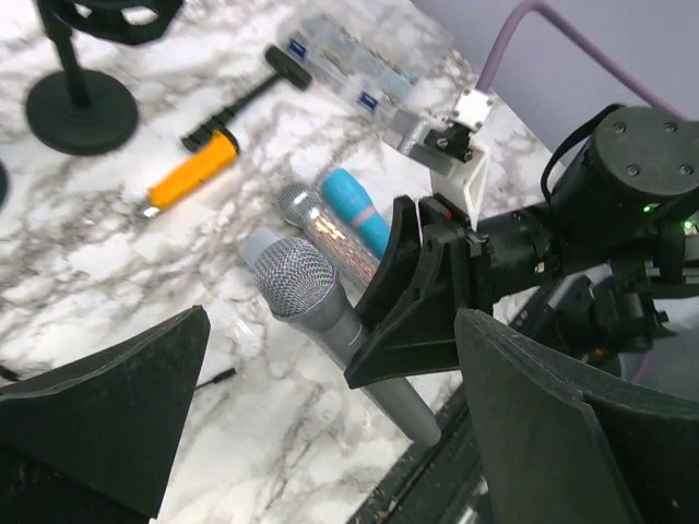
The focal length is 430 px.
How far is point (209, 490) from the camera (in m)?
0.387
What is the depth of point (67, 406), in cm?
7.5
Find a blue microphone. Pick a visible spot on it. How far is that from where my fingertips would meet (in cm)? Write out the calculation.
Where the fingertips would meet: pixel (334, 321), depth ≈ 14.9 cm
Blue microphone: pixel (345, 195), depth ≈ 50.7 cm
Ahead = object depth − fingertip depth = 50.7 − 14.9 = 35.8 cm
Right of the fingertips ≈ -0.2 cm
Down from the fingertips ≈ -10.3 cm
Straight-line distance = √(ahead² + right² + down²) = √(35.8² + (-0.2)² + (-10.3)²) = 37.3 cm
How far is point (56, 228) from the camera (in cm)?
42.2
